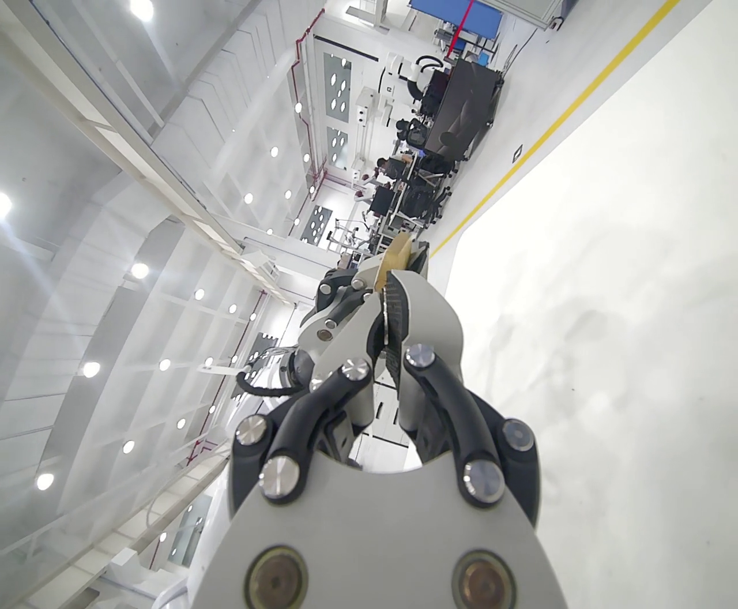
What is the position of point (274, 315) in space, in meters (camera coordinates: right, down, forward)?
(-2.221, 0.650, 6.374)

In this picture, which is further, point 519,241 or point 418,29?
point 418,29

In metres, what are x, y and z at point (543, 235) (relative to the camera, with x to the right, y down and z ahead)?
(0.193, -0.057, 0.300)

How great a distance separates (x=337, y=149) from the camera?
6749 millimetres

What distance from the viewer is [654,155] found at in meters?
0.186

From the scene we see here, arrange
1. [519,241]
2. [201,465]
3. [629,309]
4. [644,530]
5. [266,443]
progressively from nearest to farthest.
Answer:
[266,443], [644,530], [629,309], [519,241], [201,465]

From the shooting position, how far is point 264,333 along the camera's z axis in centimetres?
622.8

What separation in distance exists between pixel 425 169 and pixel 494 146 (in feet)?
6.298

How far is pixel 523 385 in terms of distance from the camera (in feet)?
0.829

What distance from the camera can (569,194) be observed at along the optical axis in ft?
0.912

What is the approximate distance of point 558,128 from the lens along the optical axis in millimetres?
1663

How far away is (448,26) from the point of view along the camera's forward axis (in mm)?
4670

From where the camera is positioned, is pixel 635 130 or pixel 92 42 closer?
pixel 635 130

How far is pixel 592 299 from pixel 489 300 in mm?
171

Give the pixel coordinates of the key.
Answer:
(387,323)

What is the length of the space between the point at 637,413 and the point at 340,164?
743.8 centimetres

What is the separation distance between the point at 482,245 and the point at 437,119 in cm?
359.1

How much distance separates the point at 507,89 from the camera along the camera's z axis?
9.856 feet
